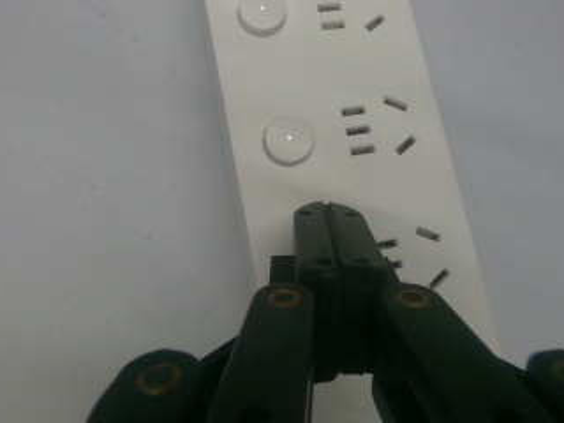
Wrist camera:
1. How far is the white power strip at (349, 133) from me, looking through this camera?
12.7 centimetres
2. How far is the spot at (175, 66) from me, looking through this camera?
15.1 centimetres
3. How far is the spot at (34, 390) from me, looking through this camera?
12.4 centimetres
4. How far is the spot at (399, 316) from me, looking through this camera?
6.5 centimetres
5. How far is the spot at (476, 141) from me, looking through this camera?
16.4 centimetres
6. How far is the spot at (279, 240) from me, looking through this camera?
10.2 centimetres
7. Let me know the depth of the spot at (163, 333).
13.3 centimetres
